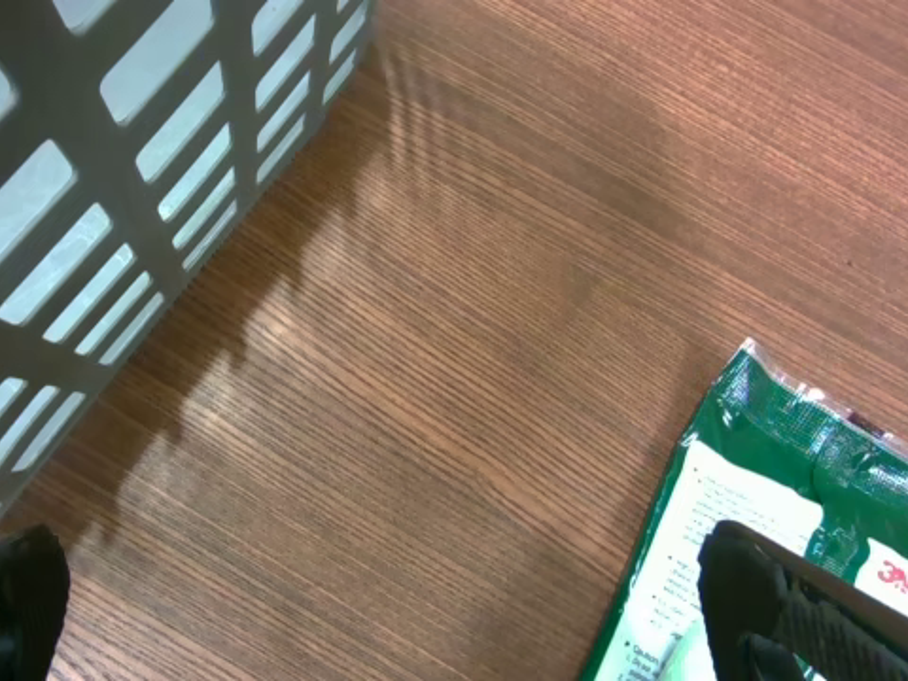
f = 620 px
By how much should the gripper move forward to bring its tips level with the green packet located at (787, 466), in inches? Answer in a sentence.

The forward offset of the green packet located at (787, 466) from the gripper's fingertips along the gripper's pointing direction is 4.6 in.

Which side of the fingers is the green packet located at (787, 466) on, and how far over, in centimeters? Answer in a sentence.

The left/right displacement of the green packet located at (787, 466) relative to the tool tip is 15.2 cm to the right.

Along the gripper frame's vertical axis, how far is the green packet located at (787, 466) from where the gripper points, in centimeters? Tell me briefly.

Move 7.3 cm down.

